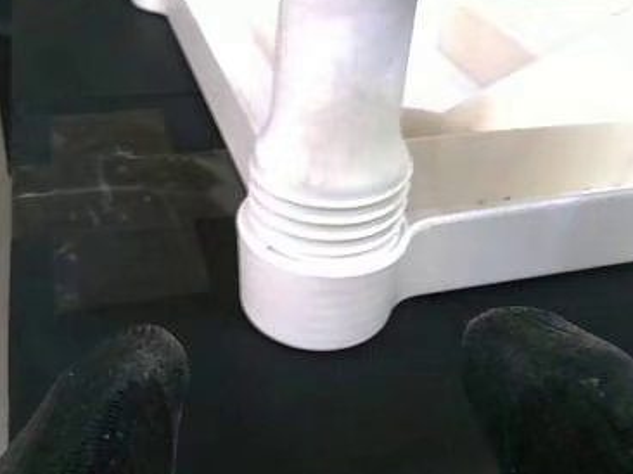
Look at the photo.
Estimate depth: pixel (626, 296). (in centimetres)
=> 26.9 centimetres
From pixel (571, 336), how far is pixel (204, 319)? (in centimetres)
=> 17.6 centimetres
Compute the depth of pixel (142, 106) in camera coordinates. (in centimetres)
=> 37.5 centimetres
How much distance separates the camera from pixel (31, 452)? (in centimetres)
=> 6.6 centimetres
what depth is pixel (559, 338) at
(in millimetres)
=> 88 millimetres
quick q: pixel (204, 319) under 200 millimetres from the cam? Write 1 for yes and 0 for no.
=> 0
